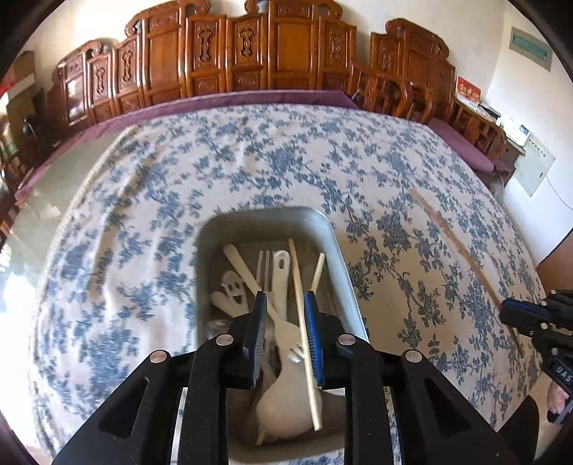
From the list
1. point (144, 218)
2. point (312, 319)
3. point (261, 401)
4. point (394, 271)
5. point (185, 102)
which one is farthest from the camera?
point (185, 102)

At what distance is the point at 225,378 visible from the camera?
66mm

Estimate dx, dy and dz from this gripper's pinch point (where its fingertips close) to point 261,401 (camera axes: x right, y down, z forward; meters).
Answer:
(-0.019, 0.088, 0.007)

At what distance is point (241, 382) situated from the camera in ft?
0.218

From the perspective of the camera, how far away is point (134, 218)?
264mm

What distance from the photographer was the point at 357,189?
32.2cm

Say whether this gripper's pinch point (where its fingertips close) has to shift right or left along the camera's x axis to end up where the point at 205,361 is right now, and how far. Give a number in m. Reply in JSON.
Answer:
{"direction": "left", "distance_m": 0.029}

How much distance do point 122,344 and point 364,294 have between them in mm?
267

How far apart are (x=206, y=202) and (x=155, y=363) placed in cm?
25.3

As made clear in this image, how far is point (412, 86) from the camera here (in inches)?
24.38

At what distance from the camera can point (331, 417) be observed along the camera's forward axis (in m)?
0.147

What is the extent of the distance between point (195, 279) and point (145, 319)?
0.095 metres

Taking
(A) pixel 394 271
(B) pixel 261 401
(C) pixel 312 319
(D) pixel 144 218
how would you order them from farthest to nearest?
(D) pixel 144 218 → (A) pixel 394 271 → (B) pixel 261 401 → (C) pixel 312 319

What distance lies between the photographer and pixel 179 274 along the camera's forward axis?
0.724ft

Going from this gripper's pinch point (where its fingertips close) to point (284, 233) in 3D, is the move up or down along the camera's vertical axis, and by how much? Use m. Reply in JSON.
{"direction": "up", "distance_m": 0.046}

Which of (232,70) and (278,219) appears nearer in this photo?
(278,219)

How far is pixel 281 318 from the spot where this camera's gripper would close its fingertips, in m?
0.068

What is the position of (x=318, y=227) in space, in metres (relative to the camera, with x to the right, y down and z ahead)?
(0.033, -0.016, 0.221)

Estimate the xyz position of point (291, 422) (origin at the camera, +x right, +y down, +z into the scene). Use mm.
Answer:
(4, 139, 129)

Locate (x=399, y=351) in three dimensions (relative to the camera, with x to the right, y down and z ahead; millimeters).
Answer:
(116, 110, 183)

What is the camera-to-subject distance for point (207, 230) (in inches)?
7.67

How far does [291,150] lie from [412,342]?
1.160 ft

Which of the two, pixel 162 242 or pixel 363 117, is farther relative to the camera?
pixel 363 117

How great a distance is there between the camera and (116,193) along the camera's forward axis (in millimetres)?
289

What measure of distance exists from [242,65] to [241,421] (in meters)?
1.322

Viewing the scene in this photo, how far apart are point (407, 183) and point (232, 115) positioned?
434 millimetres
